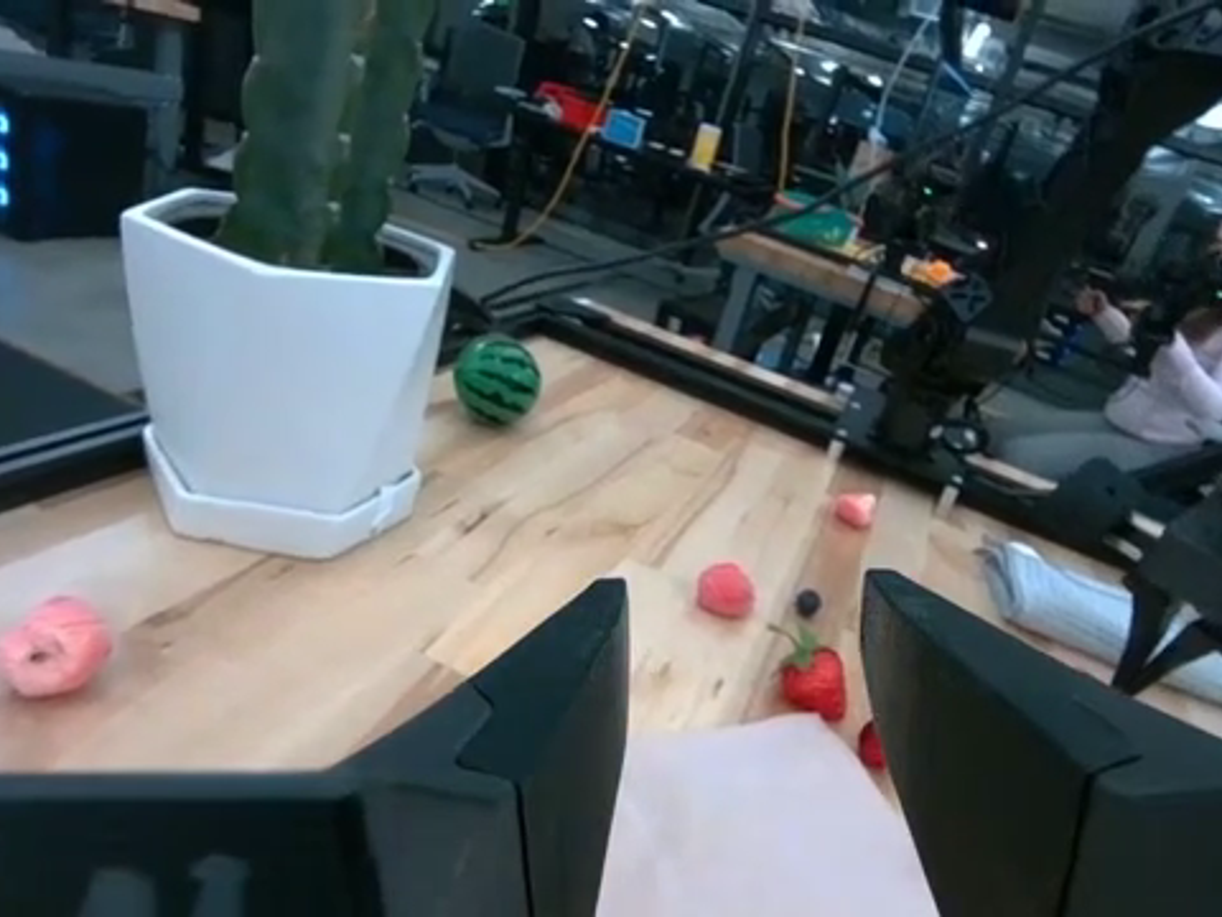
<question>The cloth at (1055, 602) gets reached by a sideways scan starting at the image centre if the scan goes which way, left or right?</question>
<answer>Right</answer>
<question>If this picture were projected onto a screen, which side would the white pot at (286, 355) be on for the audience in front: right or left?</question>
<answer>Left</answer>
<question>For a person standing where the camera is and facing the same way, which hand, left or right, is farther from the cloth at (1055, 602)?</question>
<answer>Left</answer>
